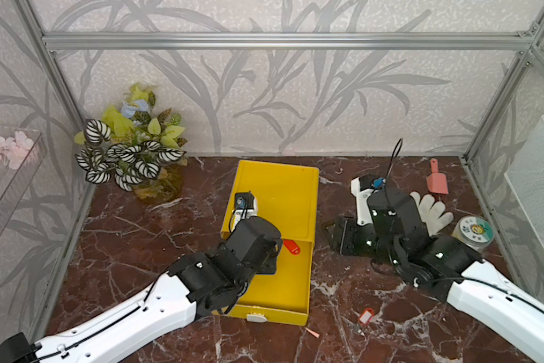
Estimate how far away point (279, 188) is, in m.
0.86
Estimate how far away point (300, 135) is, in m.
1.22
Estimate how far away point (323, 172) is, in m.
1.19
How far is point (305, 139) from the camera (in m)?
1.24
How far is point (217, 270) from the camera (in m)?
0.56
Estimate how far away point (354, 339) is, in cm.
87.6
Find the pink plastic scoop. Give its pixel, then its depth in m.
(438, 184), 1.132 m
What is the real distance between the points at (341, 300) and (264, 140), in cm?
54.4
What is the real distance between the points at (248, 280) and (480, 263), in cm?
32.8
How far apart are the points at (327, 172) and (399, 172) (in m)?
0.22
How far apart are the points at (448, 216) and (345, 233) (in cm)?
54.1
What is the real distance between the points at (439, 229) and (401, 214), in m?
0.57
